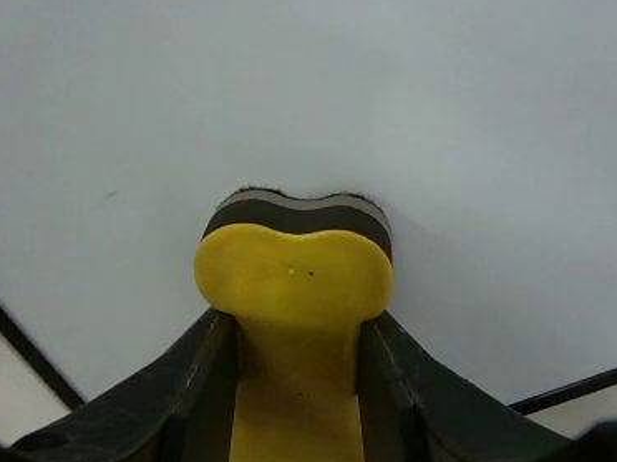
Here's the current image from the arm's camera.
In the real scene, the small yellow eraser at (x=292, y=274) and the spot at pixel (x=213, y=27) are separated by 48 millimetres, point to point.
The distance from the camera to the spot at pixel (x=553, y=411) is 176 millimetres.
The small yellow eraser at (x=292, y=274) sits 125 millimetres from the camera.
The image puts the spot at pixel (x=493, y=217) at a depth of 137 millimetres.
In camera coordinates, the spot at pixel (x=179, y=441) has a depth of 72 millimetres.
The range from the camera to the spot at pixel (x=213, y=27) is 117 millimetres.
